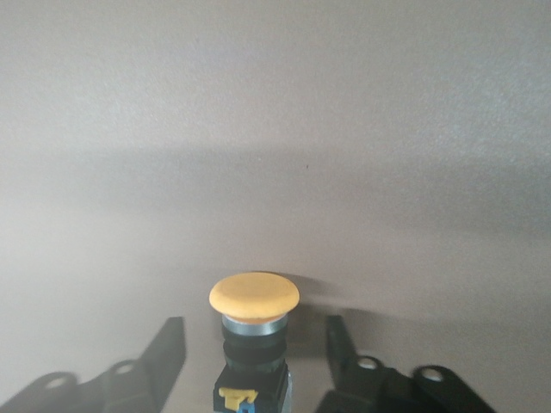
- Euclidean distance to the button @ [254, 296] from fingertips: 3.3 cm
